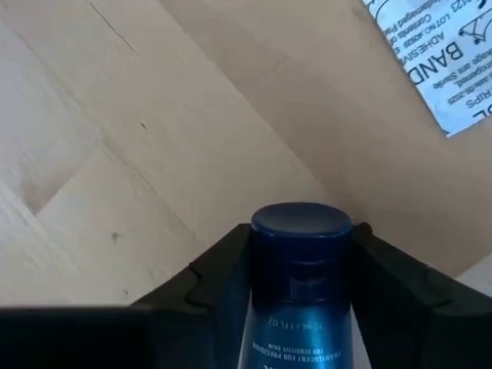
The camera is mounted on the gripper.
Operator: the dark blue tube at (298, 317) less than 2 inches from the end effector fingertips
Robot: Yes
